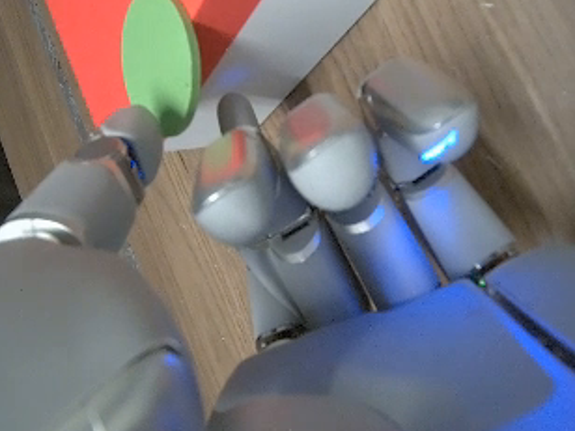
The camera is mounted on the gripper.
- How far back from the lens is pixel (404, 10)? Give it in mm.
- Approximately 163 millimetres
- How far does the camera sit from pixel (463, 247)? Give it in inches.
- Approximately 3.6 inches
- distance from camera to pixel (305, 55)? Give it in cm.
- Approximately 18.3 centimetres
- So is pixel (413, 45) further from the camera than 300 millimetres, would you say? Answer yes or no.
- No
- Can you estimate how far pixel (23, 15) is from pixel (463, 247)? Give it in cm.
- Approximately 51.9 centimetres
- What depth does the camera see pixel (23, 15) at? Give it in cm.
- Approximately 44.8 centimetres
